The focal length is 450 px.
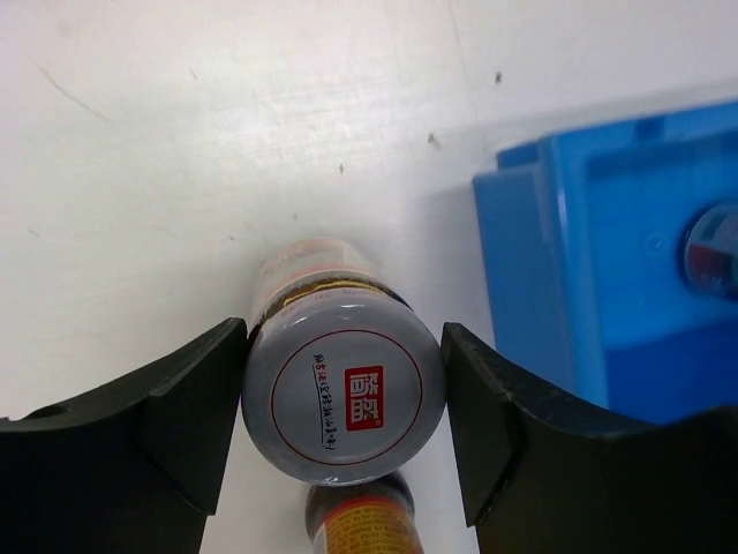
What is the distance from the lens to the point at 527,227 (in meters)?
0.20

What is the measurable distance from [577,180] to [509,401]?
0.10 metres

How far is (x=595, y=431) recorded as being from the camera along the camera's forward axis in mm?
61

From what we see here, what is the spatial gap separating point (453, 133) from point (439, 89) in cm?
2.5

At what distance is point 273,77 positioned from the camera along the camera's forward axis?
0.788ft

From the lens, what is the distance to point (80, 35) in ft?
0.74

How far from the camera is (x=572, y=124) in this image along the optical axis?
0.868 feet

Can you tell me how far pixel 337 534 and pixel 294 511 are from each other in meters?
0.07

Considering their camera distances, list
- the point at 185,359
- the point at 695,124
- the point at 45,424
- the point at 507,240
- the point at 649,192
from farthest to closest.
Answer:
the point at 649,192
the point at 507,240
the point at 695,124
the point at 185,359
the point at 45,424

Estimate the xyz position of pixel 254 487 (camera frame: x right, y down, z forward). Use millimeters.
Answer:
(-66, 129, 282)

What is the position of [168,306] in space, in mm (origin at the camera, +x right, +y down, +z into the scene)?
(-108, 14, 255)

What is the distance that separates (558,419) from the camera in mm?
70

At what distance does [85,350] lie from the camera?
10.00 inches

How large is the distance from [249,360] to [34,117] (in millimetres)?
202

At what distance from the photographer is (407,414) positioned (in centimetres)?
13.1

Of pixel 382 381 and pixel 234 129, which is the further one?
pixel 234 129

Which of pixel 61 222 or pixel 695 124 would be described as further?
pixel 61 222

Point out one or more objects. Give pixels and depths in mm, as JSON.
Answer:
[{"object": "grey-capped bottle", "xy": [344, 398], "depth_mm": 126}]
